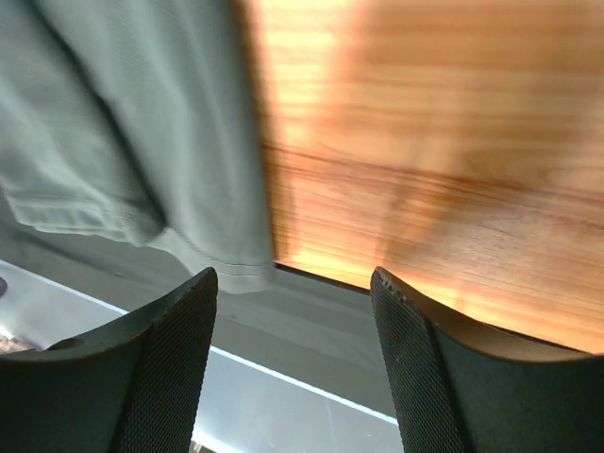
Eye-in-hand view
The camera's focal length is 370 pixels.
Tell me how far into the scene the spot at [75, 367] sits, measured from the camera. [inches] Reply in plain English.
The z-distance from the camera to the spot at [75, 367] is 2.1 inches.

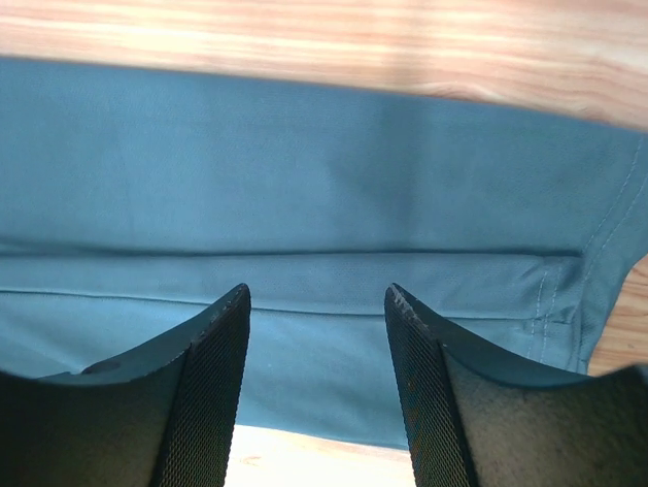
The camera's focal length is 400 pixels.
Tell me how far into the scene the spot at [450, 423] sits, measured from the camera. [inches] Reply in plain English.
The z-distance from the camera to the spot at [450, 423] is 3.1 inches.

